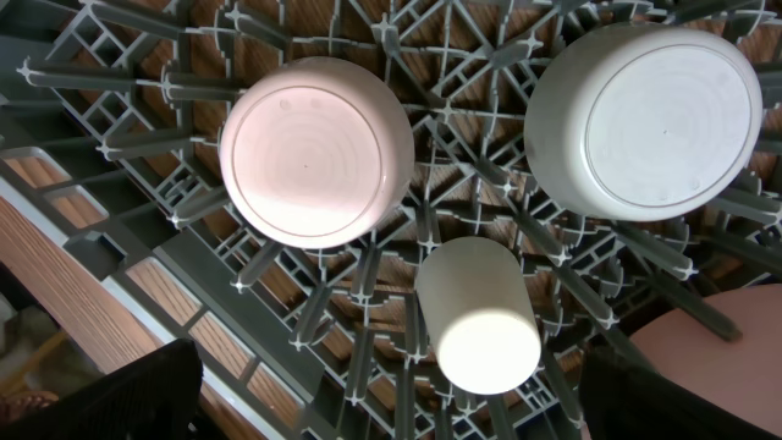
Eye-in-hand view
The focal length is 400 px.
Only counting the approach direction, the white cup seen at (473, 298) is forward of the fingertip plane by 10 centimeters.
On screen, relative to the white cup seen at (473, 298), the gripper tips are lower.
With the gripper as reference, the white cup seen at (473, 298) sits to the right.
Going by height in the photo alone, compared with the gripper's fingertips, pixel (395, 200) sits higher.
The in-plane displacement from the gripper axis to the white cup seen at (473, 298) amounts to 4 centimeters to the right and 6 centimeters down.
